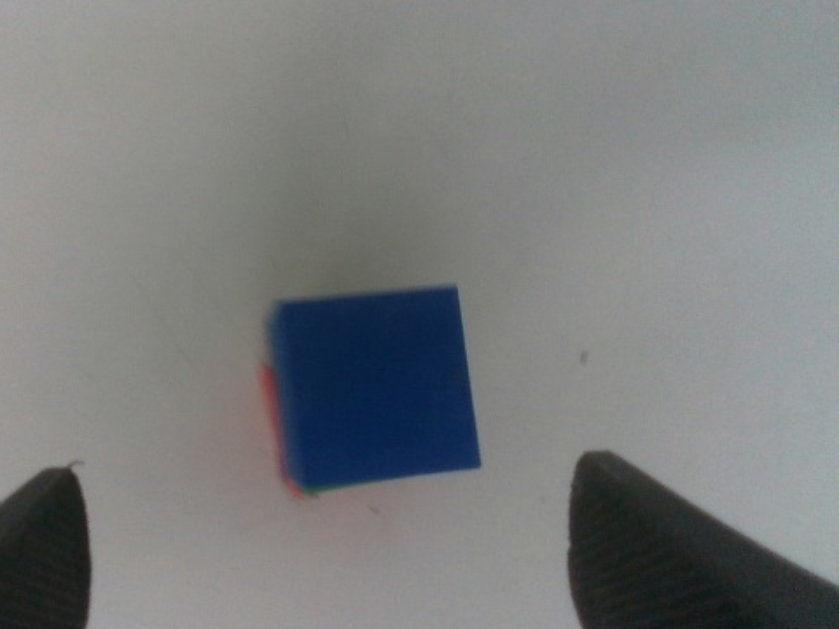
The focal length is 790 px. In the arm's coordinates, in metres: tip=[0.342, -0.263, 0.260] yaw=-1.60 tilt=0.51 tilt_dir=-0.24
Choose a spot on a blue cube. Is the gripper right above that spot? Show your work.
Blue cube: at (371, 385)
Spot straight below the gripper: (264, 447)
Offset right in the image ≈ 0.020 m
Offset up in the image ≈ 0.021 m
Image right, in the arm's axes = (cos(yaw), sin(yaw)) = (cos(-1.60), sin(-1.60)) = (-0.029, -1.000)
Image up, in the arm's axes = (-sin(yaw), cos(yaw)) = (1.000, -0.029)
Move = offset right * image right + offset up * image up = 0.020 * (-0.029, -1.000) + 0.021 * (1.000, -0.029) = (0.020, -0.021) m
Goal = tip + move = (0.342, -0.263) + (0.020, -0.021) = (0.362, -0.284) m
Distance to move = sqrt(0.020^2 + (-0.021)^2) = 0.029 m
Lined up (within 0.02 m)? 0.029 >= 0.02, so no
